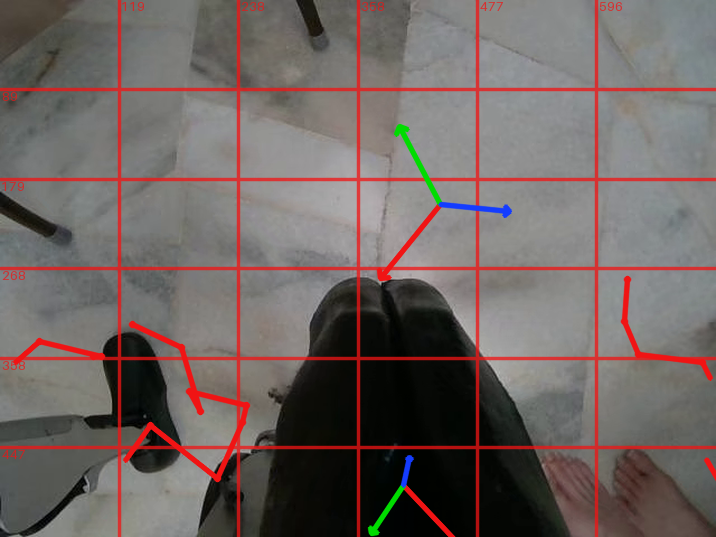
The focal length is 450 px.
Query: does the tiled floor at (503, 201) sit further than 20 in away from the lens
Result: Yes
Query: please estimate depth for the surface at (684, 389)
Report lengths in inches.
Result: ~26.0 in
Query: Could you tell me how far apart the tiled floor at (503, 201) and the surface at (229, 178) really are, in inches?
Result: ~15.6 in
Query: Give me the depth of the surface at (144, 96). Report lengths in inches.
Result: ~25.4 in
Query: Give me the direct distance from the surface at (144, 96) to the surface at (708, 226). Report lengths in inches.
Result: ~33.4 in
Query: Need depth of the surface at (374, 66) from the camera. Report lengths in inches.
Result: ~25.9 in
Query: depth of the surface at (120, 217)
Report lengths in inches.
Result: ~25.1 in
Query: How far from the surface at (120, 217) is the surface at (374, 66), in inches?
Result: ~16.6 in
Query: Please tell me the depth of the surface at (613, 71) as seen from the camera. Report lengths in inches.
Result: ~26.7 in
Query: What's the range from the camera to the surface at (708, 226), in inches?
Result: ~26.5 in
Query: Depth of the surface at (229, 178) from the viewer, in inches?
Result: ~25.3 in
